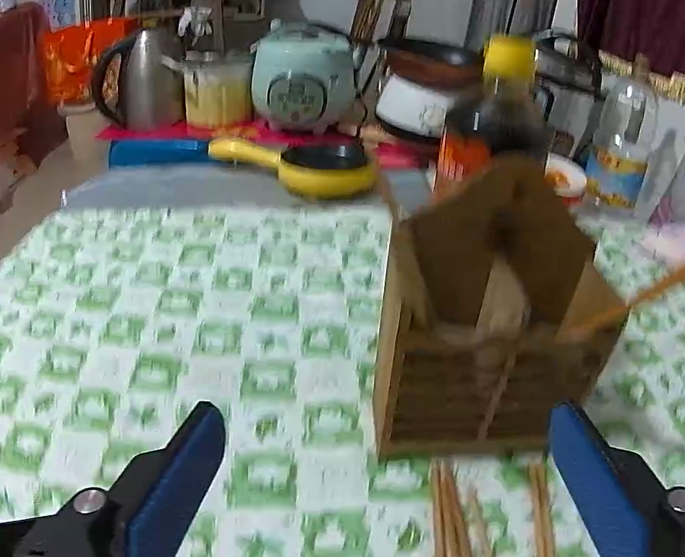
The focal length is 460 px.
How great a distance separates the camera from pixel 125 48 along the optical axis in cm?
81.0

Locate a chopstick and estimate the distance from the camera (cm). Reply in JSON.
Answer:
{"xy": [656, 287], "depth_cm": 20.9}

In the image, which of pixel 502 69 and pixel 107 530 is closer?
pixel 107 530

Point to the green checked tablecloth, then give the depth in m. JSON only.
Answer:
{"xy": [89, 336], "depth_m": 0.375}

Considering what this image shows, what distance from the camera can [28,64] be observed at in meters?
1.437

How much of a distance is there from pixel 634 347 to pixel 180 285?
0.478 m

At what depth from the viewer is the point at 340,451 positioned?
0.994 feet

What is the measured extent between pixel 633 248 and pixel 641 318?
0.191 metres

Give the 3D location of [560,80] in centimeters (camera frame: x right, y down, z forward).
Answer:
(42.7, -40.1, 78.4)

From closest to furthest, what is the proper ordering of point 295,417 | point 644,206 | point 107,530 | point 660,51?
point 107,530, point 295,417, point 660,51, point 644,206

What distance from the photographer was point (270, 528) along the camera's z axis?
0.816ft

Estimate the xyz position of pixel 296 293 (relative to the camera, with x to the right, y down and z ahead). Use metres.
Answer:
(-0.045, 0.015, 0.457)

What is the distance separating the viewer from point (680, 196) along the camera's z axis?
623 mm

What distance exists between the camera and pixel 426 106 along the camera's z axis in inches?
32.27

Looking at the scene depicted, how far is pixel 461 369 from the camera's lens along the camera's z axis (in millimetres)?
255

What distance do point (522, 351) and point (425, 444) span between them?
0.308ft

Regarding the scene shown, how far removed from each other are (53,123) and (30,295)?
1809 mm

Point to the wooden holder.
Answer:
(492, 328)

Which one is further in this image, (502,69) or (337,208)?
(337,208)

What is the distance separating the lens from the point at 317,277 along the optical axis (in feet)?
1.582
